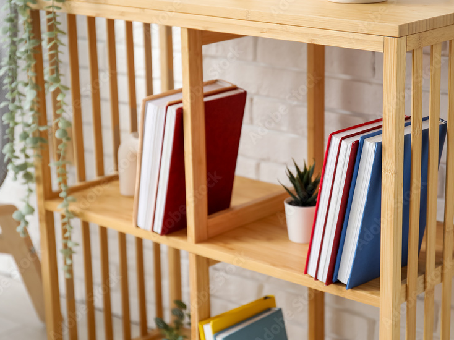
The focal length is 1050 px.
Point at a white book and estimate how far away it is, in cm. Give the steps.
Position in the image: (154, 152)
Edges: (137, 225), (173, 94)
Apparent size = √((173 - 137)² + (225 - 94)²) = 136 px
Physical size ≈ 19.5 cm
Depth = focal length · physical size / apparent size = 1050 · 19.5 / 136 = 150.6 cm
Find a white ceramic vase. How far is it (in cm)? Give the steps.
Position in the image: (128, 164)
Edges: (126, 195), (130, 133)
Apparent size = √((130 - 126)² + (195 - 133)²) = 62 px
Physical size ≈ 10.0 cm
Depth = focal length · physical size / apparent size = 1050 · 10.0 / 62 = 169.4 cm
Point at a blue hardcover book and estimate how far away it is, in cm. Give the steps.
Position in the image: (370, 208)
Edges: (346, 287), (426, 117)
Apparent size = √((426 - 346)² + (287 - 117)²) = 188 px
Physical size ≈ 23.6 cm
Depth = focal length · physical size / apparent size = 1050 · 23.6 / 188 = 131.8 cm
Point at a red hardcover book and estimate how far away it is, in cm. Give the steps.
Position in the image: (346, 188)
Edges: (325, 284), (363, 123)
Apparent size = √((363 - 325)² + (284 - 123)²) = 165 px
Physical size ≈ 20.9 cm
Depth = focal length · physical size / apparent size = 1050 · 20.9 / 165 = 133.0 cm
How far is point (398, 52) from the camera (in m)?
1.213
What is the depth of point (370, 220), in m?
1.313
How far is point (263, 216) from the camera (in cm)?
157.9
